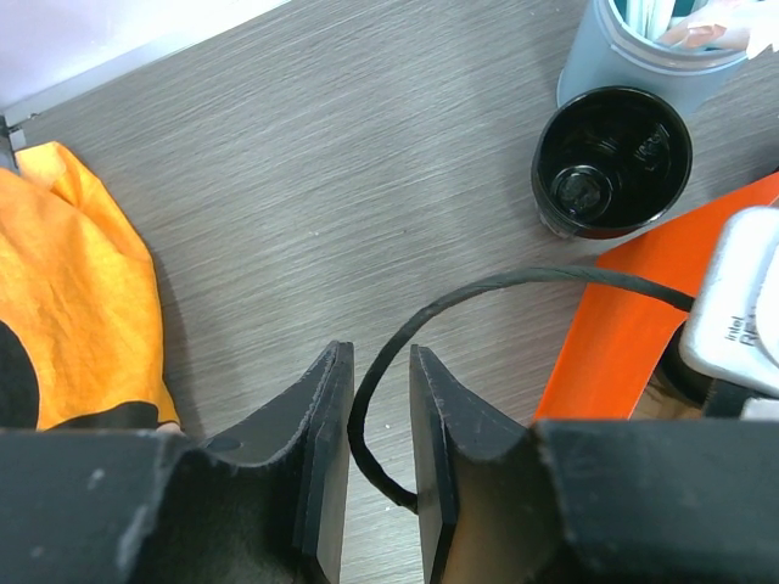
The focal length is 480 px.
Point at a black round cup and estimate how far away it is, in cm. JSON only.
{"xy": [612, 163], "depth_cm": 35.2}
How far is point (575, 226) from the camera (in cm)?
29.7
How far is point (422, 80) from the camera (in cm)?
43.4
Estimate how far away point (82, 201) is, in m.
0.476
